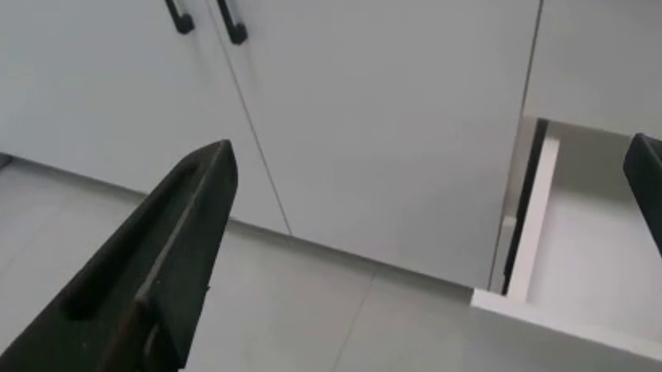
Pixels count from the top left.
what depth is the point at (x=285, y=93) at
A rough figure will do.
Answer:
72 cm
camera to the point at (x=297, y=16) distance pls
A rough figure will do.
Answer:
61 cm
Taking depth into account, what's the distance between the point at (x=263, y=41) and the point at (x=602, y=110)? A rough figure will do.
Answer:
41 cm
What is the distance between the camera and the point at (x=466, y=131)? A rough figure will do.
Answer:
64 cm
